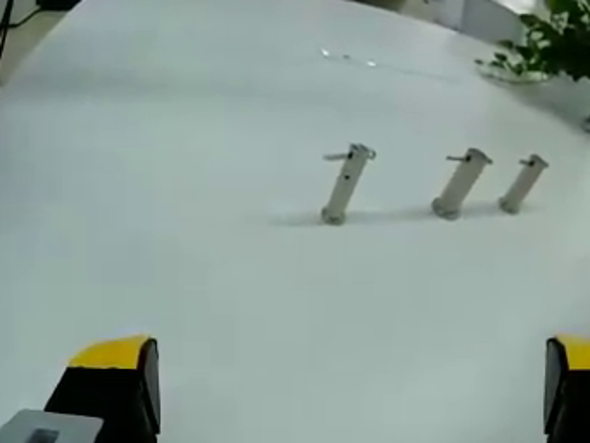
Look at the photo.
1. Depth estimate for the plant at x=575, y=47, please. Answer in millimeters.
Roughly 634 mm
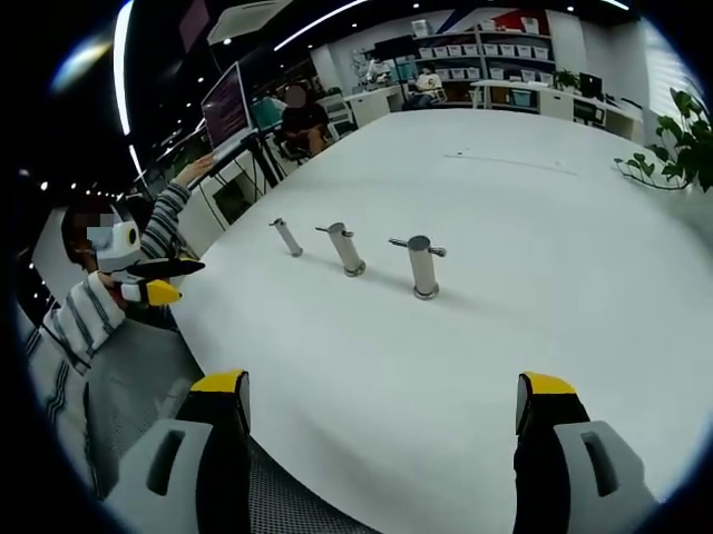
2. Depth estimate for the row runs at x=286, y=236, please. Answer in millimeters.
Roughly 317 mm
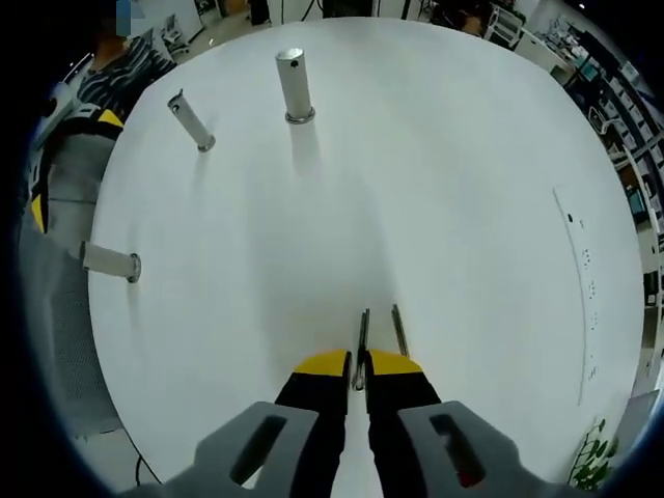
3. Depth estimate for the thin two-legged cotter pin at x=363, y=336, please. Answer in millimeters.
Roughly 124 mm
